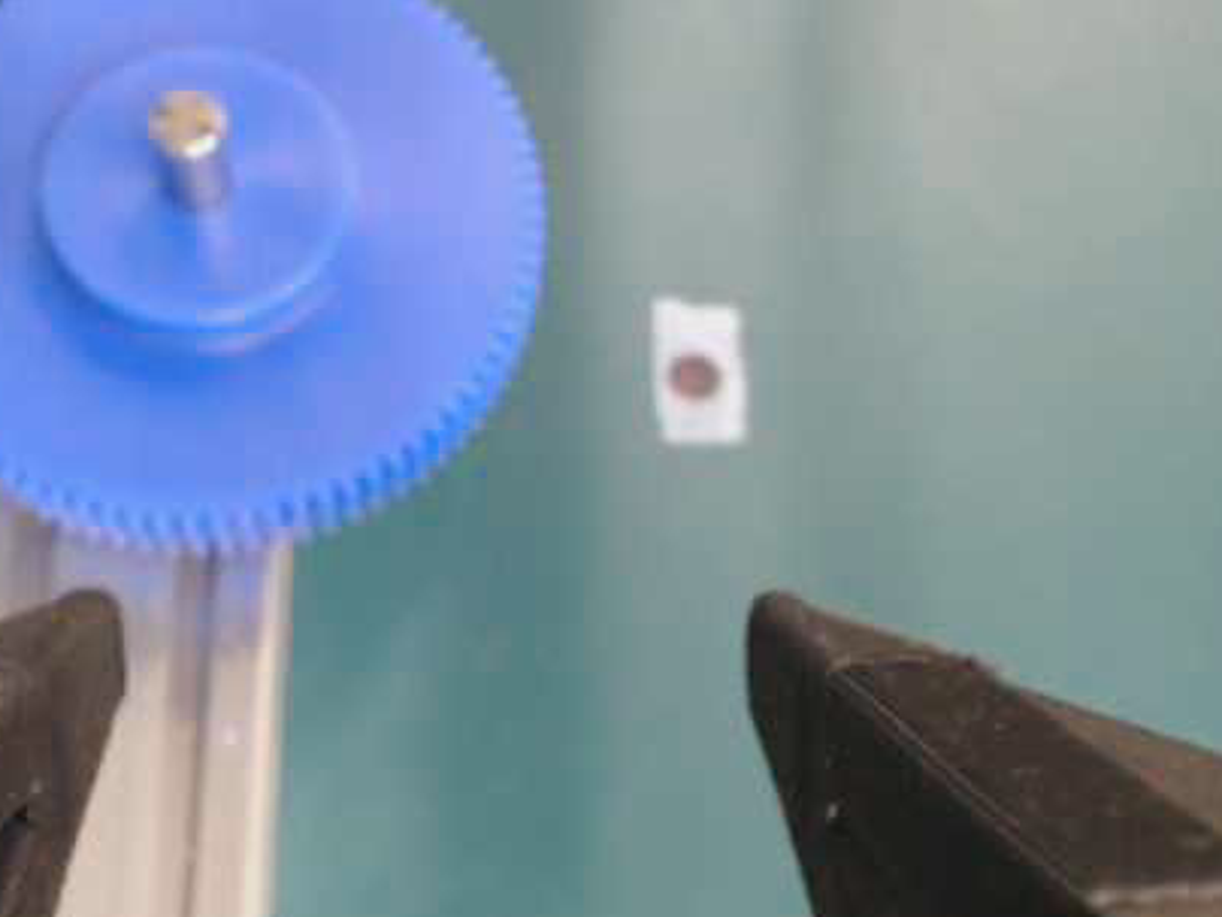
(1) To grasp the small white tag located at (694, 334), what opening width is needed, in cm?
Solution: My estimate is 1.9 centimeters.
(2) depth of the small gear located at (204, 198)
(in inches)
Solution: Roughly 12.9 inches from the viewpoint.
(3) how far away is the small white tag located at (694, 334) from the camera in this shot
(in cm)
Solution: The small white tag located at (694, 334) sits about 39.6 centimeters away.
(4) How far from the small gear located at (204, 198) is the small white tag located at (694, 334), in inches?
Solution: The distance is about 4.5 inches.
